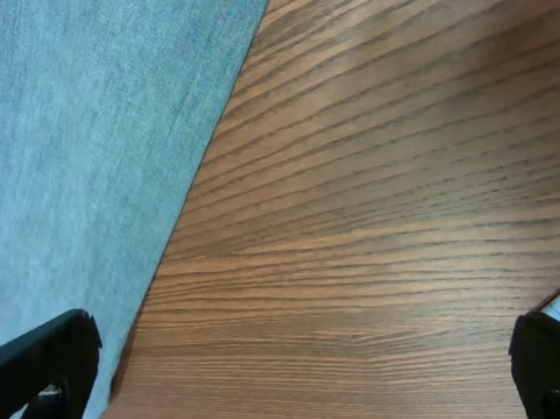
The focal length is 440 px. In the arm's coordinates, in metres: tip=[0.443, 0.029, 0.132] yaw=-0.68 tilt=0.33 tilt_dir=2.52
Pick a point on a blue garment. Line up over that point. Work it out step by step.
Blue garment: pixel (87, 26)
Where the gripper would land: (399, 128)
Error right in the image ~ -0.182 m
Error up in the image ~ 0.038 m
Image right, in the arm's axes = (cos(yaw), sin(yaw)) = (cos(-0.68), sin(-0.68)) = (0.778, -0.629)
Image up, in the arm's axes = (-sin(yaw), cos(yaw)) = (0.629, 0.778)
Move = error right * image right + error up * image up = -0.182 * (0.778, -0.629) + 0.038 * (0.629, 0.778) = (-0.118, 0.144) m
Goal = tip + move = (0.443, 0.029) + (-0.118, 0.144) = (0.325, 0.173) m
Distance to move = sqrt((-0.118)**2 + 0.144**2) = 0.186 m
Lined up to begin with (within 0.02 m)? 0.186 >= 0.02, so no
